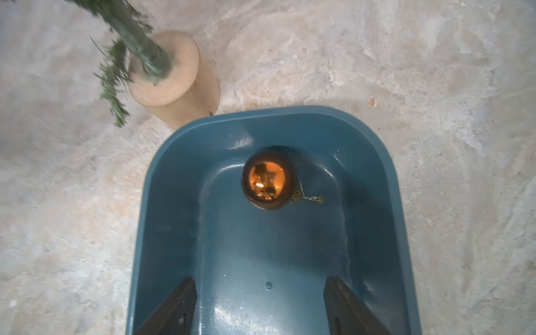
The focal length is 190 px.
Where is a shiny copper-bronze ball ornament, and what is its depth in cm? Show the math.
Pixel: (268, 173)
Edge pixels: (242, 179), (296, 179)
Apparent size = 296 - 242 = 54 px
Physical size ≈ 4.7 cm
Depth = focal length · physical size / apparent size = 190 · 4.7 / 54 = 16.5 cm
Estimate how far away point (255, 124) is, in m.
0.15
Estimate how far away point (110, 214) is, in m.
0.22
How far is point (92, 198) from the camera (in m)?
0.23
